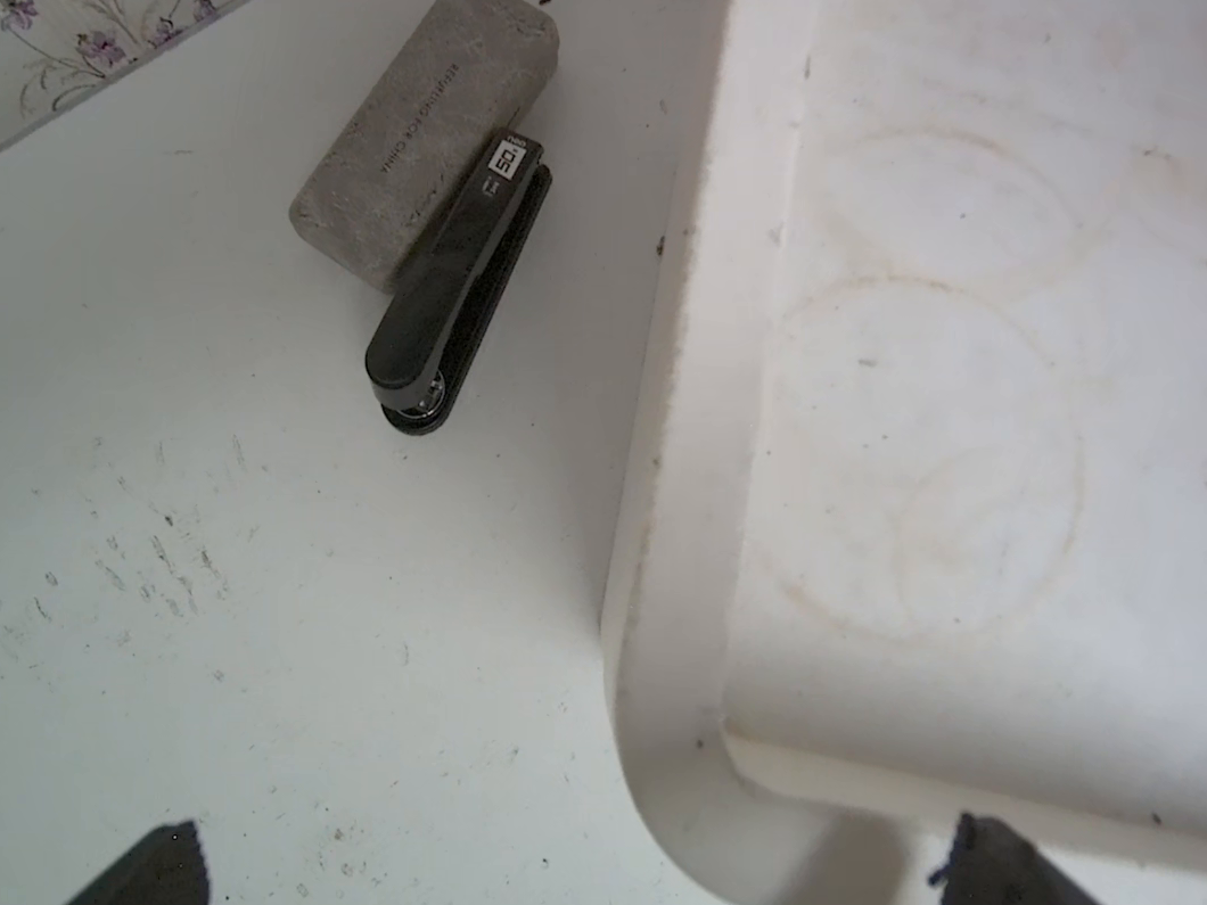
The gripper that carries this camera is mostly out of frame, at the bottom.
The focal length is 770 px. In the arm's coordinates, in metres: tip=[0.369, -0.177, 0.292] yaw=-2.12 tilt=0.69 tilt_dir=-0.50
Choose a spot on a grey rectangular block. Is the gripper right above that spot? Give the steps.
Grey rectangular block: pixel (466, 76)
Where the gripper would land: (604, 682)
Error right in the picture: about -0.066 m
Error up in the picture: about 0.284 m
Picture right, in the arm's axes = (cos(yaw), sin(yaw)) = (cos(-2.12), sin(-2.12)) = (-0.522, -0.853)
Picture up, in the arm's axes = (-sin(yaw), cos(yaw)) = (0.853, -0.522)
Move = error right * picture right + error up * picture up = -0.066 * (-0.522, -0.853) + 0.284 * (0.853, -0.522) = (0.277, -0.092) m
Target = tip + move = (0.369, -0.177) + (0.277, -0.092) = (0.646, -0.269) m
Length of the move = sqrt(0.277^2 + (-0.092)^2) = 0.292 m
Lined up (within 0.02 m)? 0.292 >= 0.02, so no
